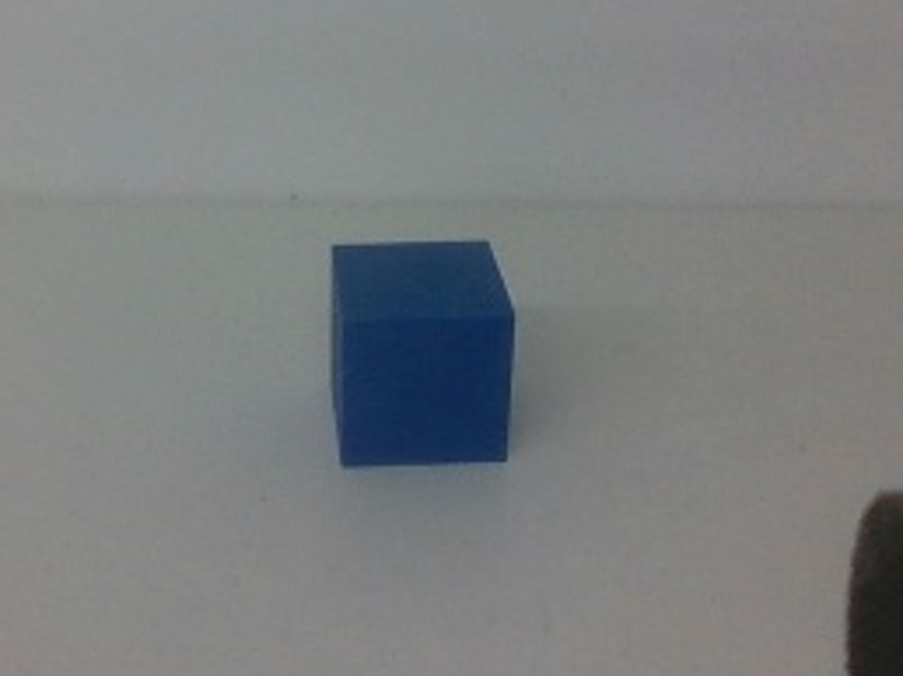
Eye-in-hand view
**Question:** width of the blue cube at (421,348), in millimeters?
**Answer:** Approximately 50 mm

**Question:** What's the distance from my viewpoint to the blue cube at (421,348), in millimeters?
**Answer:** Approximately 443 mm

